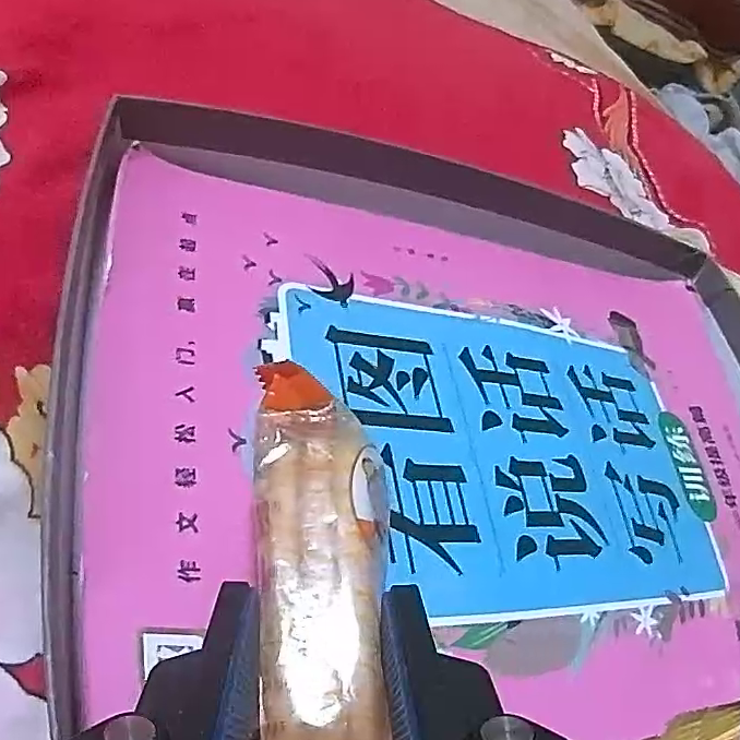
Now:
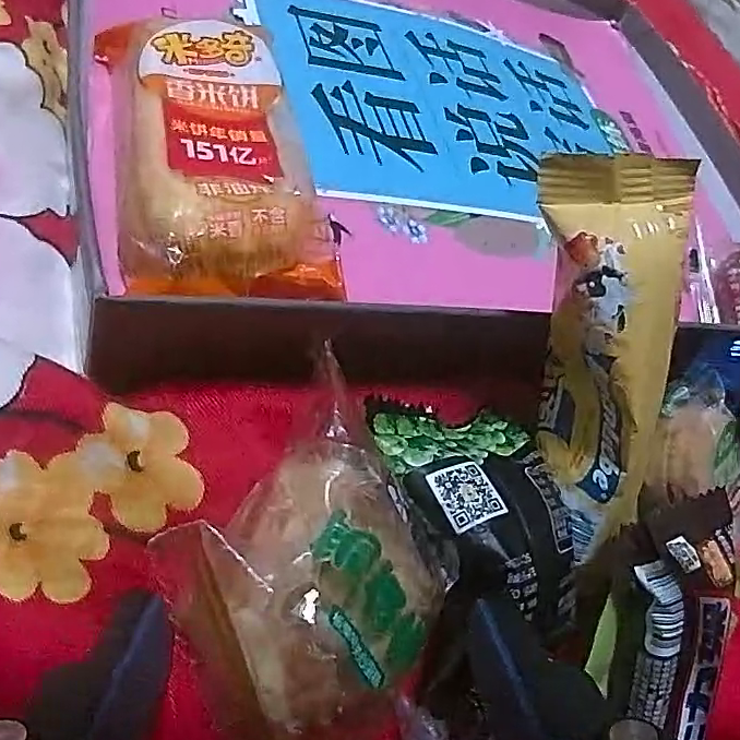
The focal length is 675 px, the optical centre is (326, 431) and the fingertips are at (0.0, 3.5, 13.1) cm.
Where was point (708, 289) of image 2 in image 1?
out of view
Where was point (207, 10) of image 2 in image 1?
[232, 346]
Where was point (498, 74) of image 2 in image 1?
[559, 395]
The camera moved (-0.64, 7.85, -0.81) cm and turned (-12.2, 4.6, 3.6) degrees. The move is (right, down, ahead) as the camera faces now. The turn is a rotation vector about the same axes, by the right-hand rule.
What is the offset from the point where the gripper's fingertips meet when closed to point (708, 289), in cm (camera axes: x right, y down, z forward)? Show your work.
Match in image 1: out of view, so can't triangulate
Depth by eye ≈ 22.8 cm
Right of the camera ≈ 14.9 cm
Down from the camera ≈ -5.5 cm
From the fingertips = (right, down, depth) - fingertips = (14.9, -5.5, 22.8) - (0.0, 3.5, 13.1) = (14.9, -9.0, 9.7) cm
If I closed now, would that point be between the fingertips? no
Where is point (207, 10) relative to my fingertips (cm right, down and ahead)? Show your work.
Match in image 1: (232, 346)
Lens distortion: too large to triangulate
Depth by eye ≈ 19.4 cm
Right of the camera ≈ -4.0 cm
Down from the camera ≈ -14.3 cm
From the fingertips = (right, down, depth) - fingertips = (-4.0, -14.3, 19.4) - (0.0, 3.5, 13.1) = (-4.0, -17.8, 6.3) cm
If I closed now, would that point be between the fingertips? no
